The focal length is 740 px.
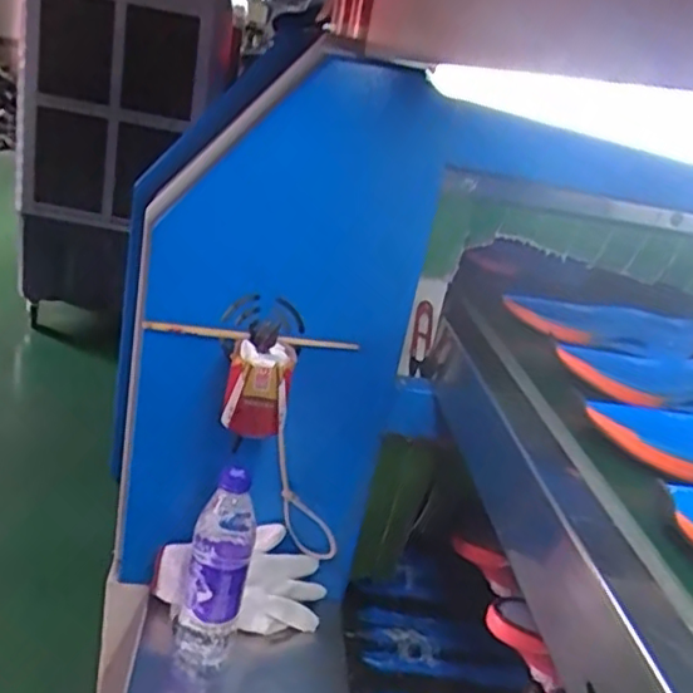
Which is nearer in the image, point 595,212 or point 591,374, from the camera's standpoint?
point 591,374

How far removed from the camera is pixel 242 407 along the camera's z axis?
75.0cm

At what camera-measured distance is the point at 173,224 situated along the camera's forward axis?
1081 millimetres

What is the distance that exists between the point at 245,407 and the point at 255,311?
113 millimetres

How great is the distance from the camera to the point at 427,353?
33.35 inches

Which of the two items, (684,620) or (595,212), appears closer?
(684,620)

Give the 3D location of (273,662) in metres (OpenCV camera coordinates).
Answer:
(-0.085, 0.366, 0.858)

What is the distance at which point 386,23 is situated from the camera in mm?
646

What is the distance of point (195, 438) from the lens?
0.830 meters

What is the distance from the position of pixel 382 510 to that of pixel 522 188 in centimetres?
46.0

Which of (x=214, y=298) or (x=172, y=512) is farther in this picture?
(x=214, y=298)

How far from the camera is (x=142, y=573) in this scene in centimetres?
87.6

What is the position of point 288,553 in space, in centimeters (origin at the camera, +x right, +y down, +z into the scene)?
(-6.9, 24.5, 87.7)

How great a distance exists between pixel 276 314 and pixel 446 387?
0.203m

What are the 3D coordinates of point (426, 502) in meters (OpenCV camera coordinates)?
(0.100, 0.195, 0.925)

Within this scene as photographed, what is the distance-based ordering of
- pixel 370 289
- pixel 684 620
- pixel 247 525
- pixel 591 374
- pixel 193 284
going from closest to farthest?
1. pixel 684 620
2. pixel 591 374
3. pixel 247 525
4. pixel 370 289
5. pixel 193 284

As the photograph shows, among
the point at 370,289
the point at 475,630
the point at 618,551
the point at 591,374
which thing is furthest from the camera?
the point at 475,630

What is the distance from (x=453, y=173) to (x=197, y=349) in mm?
333

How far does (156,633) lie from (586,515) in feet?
1.890

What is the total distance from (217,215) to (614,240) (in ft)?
1.745

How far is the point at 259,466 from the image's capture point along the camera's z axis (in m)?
0.840

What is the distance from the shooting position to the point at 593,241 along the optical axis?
2.618 ft

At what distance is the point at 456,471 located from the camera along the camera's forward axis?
0.859 m
